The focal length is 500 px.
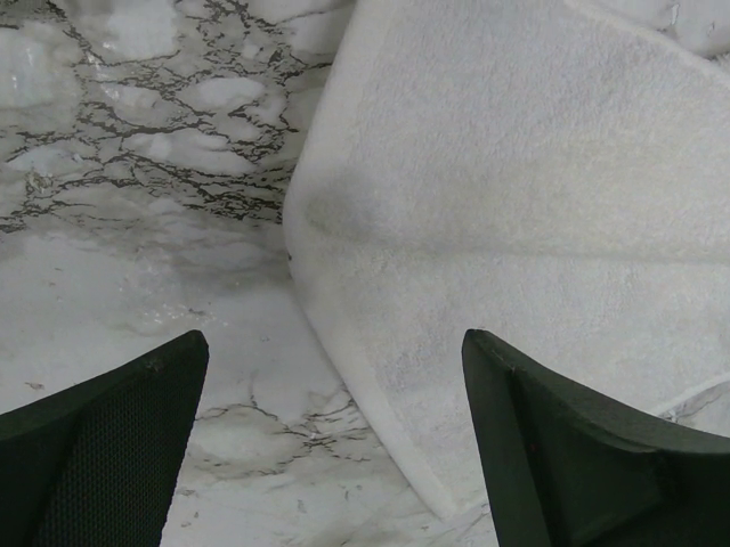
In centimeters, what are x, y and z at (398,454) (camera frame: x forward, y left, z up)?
(23.8, -1.6, -8.8)

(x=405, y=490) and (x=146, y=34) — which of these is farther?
(x=405, y=490)

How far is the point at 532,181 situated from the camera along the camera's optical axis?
0.195 metres

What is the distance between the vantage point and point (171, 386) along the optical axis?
0.388ft

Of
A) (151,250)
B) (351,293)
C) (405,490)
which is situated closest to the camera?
(151,250)

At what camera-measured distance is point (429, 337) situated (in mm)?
215

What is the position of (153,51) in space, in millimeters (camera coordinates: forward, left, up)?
(154, 66, 70)

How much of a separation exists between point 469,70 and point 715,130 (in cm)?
11.0

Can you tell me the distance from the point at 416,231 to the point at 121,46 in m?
0.118

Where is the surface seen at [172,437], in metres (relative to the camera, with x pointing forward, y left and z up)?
(0.120, 0.047, -0.040)

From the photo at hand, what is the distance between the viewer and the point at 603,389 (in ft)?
0.810

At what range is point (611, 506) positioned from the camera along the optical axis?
0.066m

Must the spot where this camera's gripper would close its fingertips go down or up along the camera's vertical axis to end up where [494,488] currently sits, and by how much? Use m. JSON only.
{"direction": "down", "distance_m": 0.032}

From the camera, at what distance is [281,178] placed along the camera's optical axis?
0.177m

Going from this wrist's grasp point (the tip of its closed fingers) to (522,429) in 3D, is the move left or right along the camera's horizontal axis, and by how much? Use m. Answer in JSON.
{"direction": "right", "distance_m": 0.041}

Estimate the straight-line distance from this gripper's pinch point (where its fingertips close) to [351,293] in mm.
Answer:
52

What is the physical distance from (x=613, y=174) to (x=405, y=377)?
121mm

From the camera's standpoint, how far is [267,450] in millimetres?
222

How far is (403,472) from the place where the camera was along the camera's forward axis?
0.243 metres

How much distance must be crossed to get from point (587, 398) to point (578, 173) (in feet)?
0.427

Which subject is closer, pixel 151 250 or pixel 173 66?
pixel 173 66

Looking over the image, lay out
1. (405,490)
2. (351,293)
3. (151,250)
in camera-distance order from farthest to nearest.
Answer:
1. (405,490)
2. (351,293)
3. (151,250)

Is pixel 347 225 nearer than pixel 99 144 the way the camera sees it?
No

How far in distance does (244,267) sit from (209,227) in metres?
0.020

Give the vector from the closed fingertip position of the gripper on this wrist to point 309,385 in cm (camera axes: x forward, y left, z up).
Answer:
(6.4, 1.5, -2.8)

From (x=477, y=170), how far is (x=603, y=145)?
0.174 feet

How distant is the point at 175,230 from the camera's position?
177 mm
